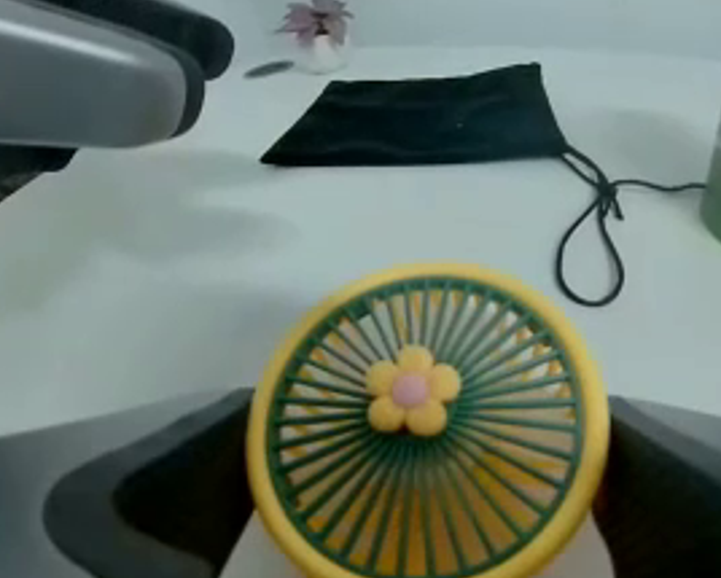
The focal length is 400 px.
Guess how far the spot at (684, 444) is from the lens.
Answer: around 2.6 inches
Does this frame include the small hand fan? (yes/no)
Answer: yes
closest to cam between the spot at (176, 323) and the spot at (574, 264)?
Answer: the spot at (574, 264)
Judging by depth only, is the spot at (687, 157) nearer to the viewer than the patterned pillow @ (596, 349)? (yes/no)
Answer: no patterned pillow visible
